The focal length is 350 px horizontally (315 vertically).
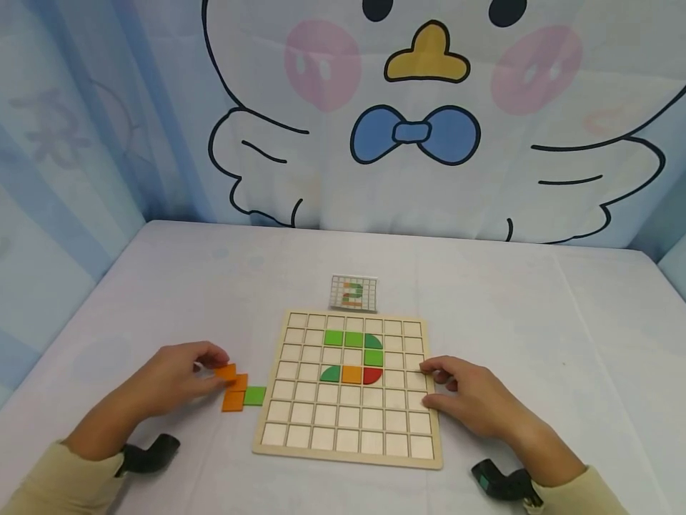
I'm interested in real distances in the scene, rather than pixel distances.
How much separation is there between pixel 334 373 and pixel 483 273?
0.343 metres

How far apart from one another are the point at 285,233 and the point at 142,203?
0.300m

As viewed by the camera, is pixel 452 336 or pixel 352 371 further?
pixel 452 336

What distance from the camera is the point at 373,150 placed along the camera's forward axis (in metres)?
0.575

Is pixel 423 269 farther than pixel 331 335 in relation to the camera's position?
Yes

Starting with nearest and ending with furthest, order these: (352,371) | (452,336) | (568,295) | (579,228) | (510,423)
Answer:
(510,423)
(352,371)
(452,336)
(568,295)
(579,228)

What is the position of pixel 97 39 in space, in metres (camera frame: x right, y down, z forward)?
(-0.347, -0.339, 0.490)

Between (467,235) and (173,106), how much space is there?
1.878ft

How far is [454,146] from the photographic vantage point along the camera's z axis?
570 mm

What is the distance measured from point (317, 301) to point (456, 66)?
43.5 centimetres

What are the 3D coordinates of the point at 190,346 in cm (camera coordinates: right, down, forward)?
(-18.4, 11.9, 41.4)

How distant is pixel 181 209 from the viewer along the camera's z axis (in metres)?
0.729

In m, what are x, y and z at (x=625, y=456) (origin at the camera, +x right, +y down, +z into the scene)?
(0.337, 0.263, 0.414)

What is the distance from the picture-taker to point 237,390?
457 mm

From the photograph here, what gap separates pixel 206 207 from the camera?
0.686 meters

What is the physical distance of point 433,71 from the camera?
0.499 m

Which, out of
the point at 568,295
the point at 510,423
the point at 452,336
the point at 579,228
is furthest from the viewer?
the point at 579,228

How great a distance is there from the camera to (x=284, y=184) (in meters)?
0.661

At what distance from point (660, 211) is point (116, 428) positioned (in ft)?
2.868

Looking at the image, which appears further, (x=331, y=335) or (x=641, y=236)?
(x=641, y=236)

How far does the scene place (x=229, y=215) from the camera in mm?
683

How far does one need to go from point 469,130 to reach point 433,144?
60 mm

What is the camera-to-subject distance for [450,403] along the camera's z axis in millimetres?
415
